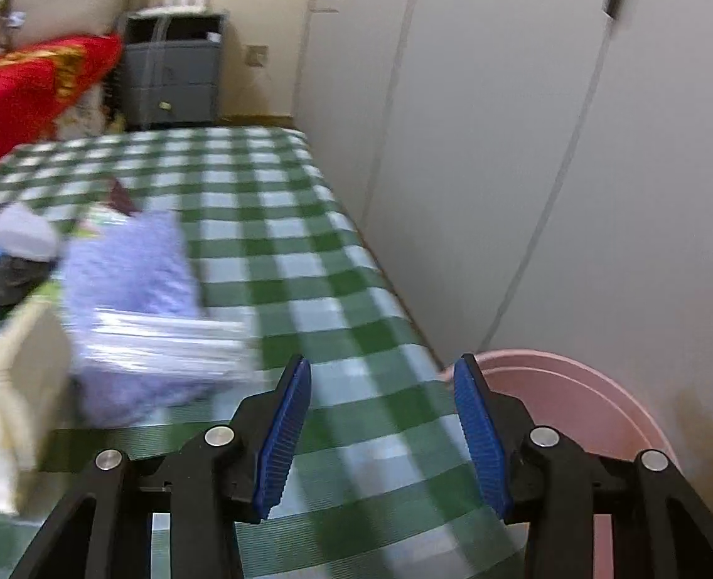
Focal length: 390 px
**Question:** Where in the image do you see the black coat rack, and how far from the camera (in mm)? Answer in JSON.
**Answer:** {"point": null, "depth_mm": null}

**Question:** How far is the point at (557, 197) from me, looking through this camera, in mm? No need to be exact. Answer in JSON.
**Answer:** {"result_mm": 353}

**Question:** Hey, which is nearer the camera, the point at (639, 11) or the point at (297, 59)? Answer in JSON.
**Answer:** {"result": "point at (639, 11)"}

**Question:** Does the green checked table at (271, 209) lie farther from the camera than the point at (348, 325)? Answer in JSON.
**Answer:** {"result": true}

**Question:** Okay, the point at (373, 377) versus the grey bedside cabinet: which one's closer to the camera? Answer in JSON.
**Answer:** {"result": "point at (373, 377)"}

